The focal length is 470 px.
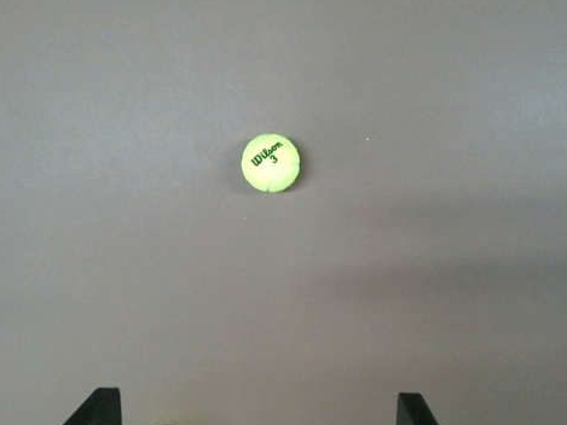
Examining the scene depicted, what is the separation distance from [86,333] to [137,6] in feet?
1.414

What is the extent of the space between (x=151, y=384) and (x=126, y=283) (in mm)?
147

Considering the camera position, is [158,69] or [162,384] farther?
[162,384]

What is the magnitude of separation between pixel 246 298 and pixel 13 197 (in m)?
0.334

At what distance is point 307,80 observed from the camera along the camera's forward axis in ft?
1.927

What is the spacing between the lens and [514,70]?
57.4 centimetres

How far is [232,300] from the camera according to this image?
61.9 cm

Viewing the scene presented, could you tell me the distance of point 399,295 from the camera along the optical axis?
1.991 feet

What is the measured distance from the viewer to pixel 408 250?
601mm

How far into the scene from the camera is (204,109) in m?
0.597

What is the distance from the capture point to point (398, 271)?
60.4 centimetres

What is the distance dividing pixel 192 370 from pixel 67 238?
0.244 metres

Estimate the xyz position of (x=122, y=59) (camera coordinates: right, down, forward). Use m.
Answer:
(-0.200, -0.190, 0.597)

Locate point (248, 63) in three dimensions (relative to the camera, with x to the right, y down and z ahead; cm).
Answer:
(-4.3, -18.3, 58.9)

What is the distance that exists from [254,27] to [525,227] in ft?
1.384

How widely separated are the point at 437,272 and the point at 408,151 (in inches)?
6.31

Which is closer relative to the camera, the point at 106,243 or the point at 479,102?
the point at 479,102

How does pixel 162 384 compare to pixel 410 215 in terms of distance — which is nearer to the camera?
pixel 410 215

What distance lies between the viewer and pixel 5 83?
1.991ft

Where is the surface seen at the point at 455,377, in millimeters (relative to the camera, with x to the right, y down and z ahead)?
(231, 222, 614)

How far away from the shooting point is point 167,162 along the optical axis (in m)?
0.606
